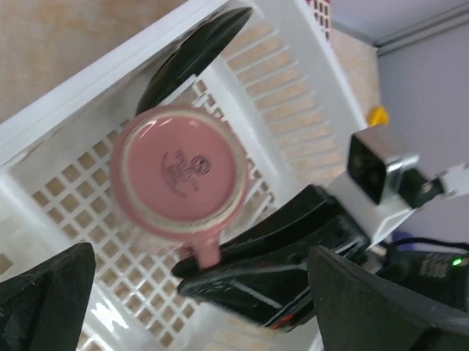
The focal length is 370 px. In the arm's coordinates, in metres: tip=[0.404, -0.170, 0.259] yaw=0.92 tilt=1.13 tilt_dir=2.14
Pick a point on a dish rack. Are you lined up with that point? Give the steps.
Dish rack: at (13, 201)
Where the gripper would land if it went straight down: (41, 257)
Offset right in the picture ≈ -0.045 m
Offset up in the picture ≈ 0.033 m
Picture right, in the arm's axes = (cos(yaw), sin(yaw)) = (cos(0.92), sin(0.92)) = (0.606, 0.796)
Picture up, in the arm's axes = (-sin(yaw), cos(yaw)) = (-0.796, 0.606)
Move = offset right * picture right + offset up * picture up = -0.045 * (0.606, 0.796) + 0.033 * (-0.796, 0.606) = (-0.054, -0.016) m
Target = tip + move = (0.404, -0.170) + (-0.054, -0.016) = (0.350, -0.186) m
Length of the move = sqrt((-0.054)^2 + (-0.016)^2) = 0.056 m
Lined up (within 0.02 m)? 0.056 >= 0.02, so no
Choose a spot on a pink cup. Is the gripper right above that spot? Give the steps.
Pink cup: at (177, 157)
Where the gripper would land if it went straight down: (41, 257)
Offset right in the picture ≈ 0.030 m
Offset up in the picture ≈ 0.059 m
Picture right, in the arm's axes = (cos(yaw), sin(yaw)) = (cos(0.92), sin(0.92)) = (0.606, 0.796)
Picture up, in the arm's axes = (-sin(yaw), cos(yaw)) = (-0.796, 0.606)
Move = offset right * picture right + offset up * picture up = 0.030 * (0.606, 0.796) + 0.059 * (-0.796, 0.606) = (-0.029, 0.060) m
Target = tip + move = (0.404, -0.170) + (-0.029, 0.060) = (0.375, -0.110) m
Length of the move = sqrt((-0.029)^2 + 0.060^2) = 0.067 m
Lined up (within 0.02 m)? 0.067 >= 0.02, so no
